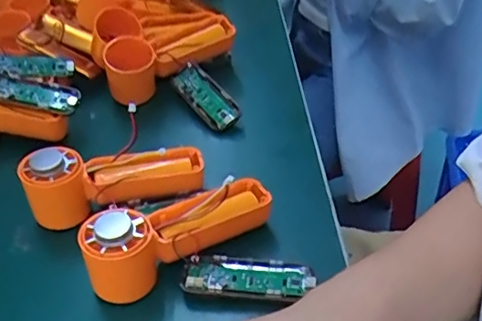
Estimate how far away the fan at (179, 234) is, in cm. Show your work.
Edges: (84, 261), (272, 200)
Actual span ≈ 13.1 cm
Apparent span = √((272 - 84)² + (261 - 200)²) = 198 px
Focal length ≈ 540 px
Depth = focal length × actual span / apparent span = 540 × 13.1 / 198 = 35.7 cm
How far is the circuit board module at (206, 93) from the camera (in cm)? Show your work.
Edges: (180, 70), (232, 126)
Actual span ≈ 6.8 cm
Apparent span = √((232 - 180)² + (126 - 70)²) = 76 px
Depth = focal length × actual span / apparent span = 540 × 6.8 / 76 = 48.3 cm
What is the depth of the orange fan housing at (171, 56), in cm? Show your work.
Edges: (106, 76), (235, 37)
Actual span ≈ 13.0 cm
Apparent span = √((235 - 106)² + (76 - 37)²) = 135 px
Depth = focal length × actual span / apparent span = 540 × 13.0 / 135 = 52.0 cm
